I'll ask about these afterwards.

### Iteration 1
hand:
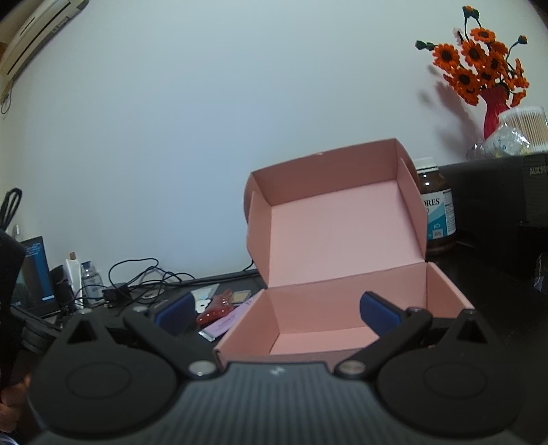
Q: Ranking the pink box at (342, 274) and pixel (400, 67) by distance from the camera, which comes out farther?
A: pixel (400, 67)

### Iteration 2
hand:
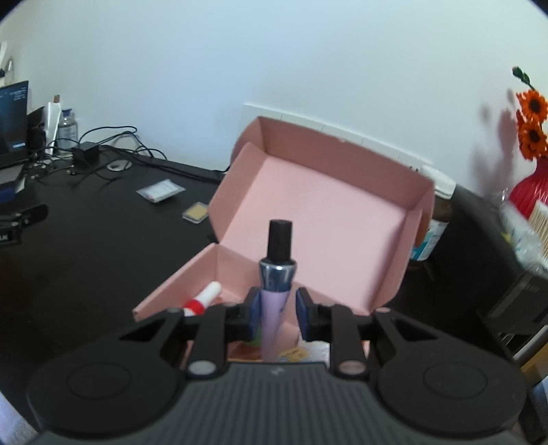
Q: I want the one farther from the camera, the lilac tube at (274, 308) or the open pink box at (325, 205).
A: the open pink box
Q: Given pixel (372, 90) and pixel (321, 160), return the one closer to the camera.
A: pixel (321, 160)

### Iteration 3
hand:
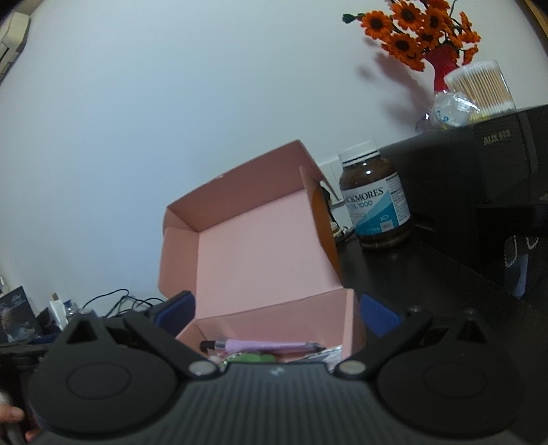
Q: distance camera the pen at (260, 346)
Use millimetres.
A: 209 millimetres
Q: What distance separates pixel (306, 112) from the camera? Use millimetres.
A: 512 millimetres
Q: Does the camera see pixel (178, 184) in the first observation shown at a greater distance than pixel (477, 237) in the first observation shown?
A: yes
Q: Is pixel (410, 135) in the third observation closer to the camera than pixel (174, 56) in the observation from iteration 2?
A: no

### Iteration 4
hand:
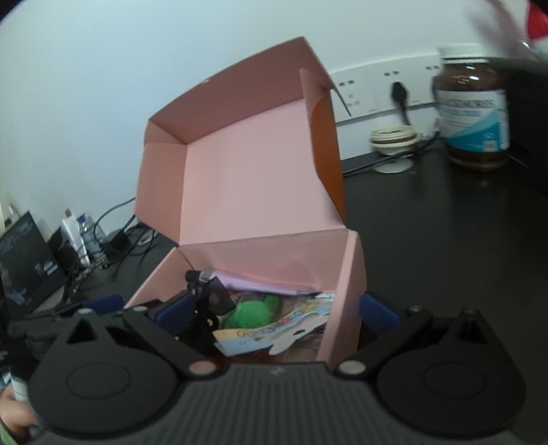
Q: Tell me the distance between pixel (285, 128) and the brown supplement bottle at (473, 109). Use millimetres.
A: 228 millimetres
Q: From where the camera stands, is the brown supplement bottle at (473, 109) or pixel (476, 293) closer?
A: pixel (476, 293)
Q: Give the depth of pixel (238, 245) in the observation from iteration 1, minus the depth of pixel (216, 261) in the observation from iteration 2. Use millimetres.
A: 343 millimetres
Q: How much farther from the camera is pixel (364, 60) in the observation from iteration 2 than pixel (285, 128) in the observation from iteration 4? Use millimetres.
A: 200 millimetres
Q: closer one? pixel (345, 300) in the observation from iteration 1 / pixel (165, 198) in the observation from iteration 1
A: pixel (345, 300) in the observation from iteration 1
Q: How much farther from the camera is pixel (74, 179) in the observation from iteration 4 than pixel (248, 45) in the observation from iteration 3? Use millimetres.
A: 94 millimetres
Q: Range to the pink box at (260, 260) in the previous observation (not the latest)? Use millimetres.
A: 248 millimetres
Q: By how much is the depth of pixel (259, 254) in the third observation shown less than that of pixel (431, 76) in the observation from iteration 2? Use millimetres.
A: 115 millimetres
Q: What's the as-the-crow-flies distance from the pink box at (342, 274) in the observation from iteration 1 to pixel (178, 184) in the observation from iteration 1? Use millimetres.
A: 511 millimetres
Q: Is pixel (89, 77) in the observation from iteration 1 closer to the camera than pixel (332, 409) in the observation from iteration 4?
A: no
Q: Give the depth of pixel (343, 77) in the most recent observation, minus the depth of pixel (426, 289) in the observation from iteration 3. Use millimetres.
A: 133 millimetres
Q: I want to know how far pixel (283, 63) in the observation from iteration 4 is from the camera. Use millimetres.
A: 154 millimetres
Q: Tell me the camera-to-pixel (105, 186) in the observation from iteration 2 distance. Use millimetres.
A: 405 millimetres
